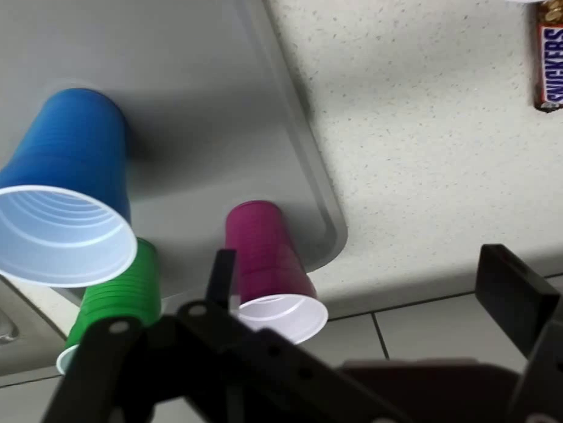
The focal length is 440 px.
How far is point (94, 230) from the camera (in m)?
0.311
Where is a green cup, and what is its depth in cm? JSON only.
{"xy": [123, 297], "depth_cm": 38.0}
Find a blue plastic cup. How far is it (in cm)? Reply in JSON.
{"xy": [47, 232], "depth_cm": 30.2}
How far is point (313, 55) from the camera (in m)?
0.330
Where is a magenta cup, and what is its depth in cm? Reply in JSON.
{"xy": [272, 259], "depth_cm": 36.8}
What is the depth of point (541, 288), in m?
0.125
